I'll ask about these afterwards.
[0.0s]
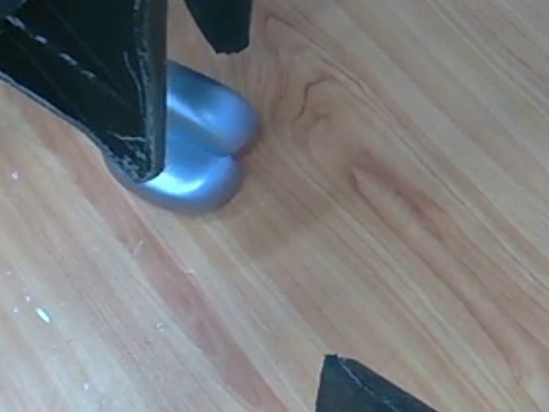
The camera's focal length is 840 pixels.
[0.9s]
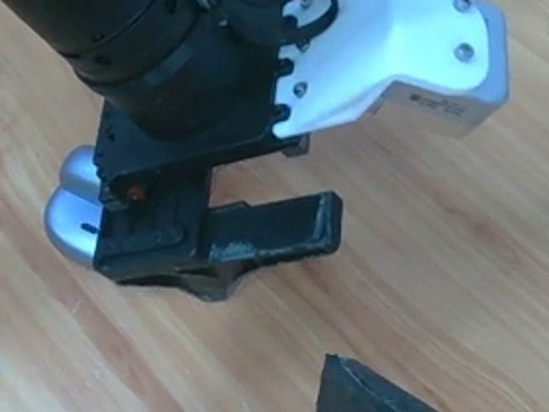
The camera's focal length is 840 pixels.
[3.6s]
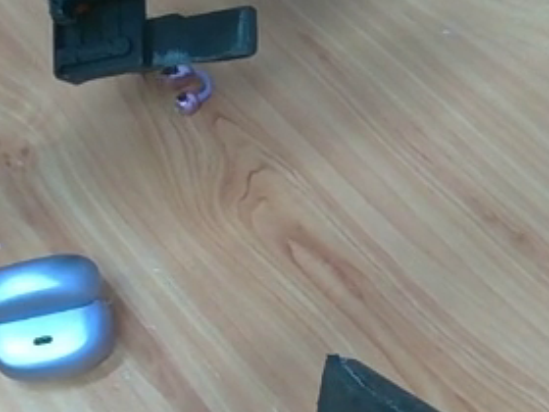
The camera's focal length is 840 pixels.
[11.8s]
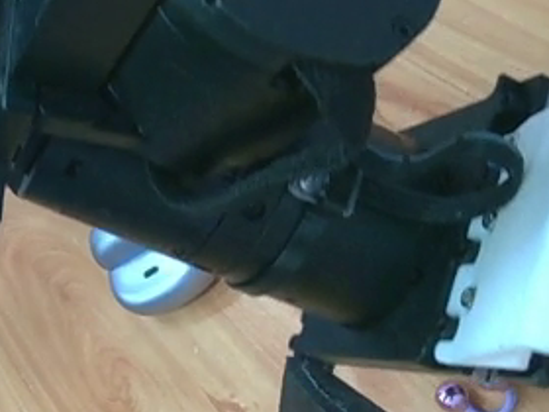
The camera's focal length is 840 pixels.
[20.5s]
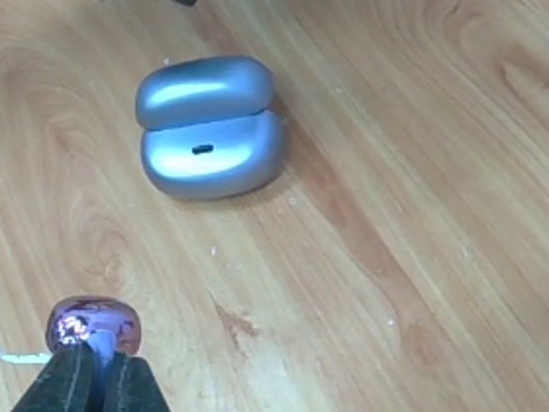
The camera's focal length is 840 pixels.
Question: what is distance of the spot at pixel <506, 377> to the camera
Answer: 32.7 centimetres

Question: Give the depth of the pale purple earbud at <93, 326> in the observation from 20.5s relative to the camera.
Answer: 14.4 centimetres

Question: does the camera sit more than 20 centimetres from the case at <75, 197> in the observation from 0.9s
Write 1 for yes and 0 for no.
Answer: 1

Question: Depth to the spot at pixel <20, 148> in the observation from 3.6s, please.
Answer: 46.6 centimetres

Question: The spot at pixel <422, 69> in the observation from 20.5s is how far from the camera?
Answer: 39.0 centimetres

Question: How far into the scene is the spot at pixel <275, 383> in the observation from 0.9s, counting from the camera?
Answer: 40.1 centimetres

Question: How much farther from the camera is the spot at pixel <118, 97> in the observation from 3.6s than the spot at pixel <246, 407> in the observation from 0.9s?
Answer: 8.1 centimetres

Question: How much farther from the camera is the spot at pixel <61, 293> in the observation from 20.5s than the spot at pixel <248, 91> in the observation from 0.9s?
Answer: 6.9 centimetres

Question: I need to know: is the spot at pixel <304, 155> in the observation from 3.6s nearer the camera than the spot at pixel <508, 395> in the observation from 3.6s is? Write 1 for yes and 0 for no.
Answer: 0

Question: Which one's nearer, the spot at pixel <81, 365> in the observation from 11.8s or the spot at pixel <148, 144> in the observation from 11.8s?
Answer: the spot at pixel <148, 144> in the observation from 11.8s

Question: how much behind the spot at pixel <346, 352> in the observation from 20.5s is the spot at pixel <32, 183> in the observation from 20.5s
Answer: 6.7 centimetres

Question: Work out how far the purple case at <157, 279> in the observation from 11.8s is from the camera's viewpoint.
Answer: 41.0 centimetres

